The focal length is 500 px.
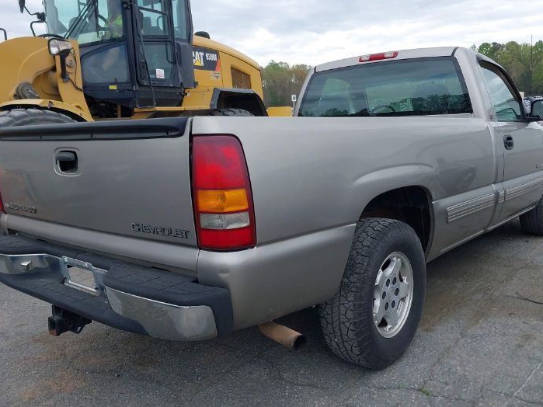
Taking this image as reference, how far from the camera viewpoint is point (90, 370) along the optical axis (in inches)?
117

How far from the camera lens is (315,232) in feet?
7.73

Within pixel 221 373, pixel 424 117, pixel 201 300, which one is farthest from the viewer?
pixel 424 117

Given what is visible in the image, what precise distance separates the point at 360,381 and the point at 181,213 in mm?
1380

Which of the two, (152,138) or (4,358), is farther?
(4,358)

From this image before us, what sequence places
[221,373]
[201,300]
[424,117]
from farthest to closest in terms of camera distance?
[424,117] → [221,373] → [201,300]

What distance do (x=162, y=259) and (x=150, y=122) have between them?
0.61 m

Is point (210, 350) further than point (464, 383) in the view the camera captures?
Yes

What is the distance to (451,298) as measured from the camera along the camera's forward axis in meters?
3.76

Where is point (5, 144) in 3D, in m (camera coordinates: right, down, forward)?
(-1.60, -0.36, 3.03)

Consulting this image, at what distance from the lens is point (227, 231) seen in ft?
6.75

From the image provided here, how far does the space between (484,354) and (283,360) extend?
1.17 meters

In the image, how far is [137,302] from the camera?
2.11 m

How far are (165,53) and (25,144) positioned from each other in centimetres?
417

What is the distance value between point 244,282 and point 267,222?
10.5 inches

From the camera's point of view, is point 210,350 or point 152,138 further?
point 210,350

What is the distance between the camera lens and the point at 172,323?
2052mm

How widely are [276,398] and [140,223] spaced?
3.71 ft

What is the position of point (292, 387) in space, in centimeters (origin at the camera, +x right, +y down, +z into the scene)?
(11, 98, 268)

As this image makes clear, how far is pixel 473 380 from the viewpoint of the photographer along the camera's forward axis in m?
2.65

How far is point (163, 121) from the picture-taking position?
2137 mm

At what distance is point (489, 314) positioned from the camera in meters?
3.45

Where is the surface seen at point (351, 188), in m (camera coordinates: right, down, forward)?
(0.40, -0.08, 2.51)
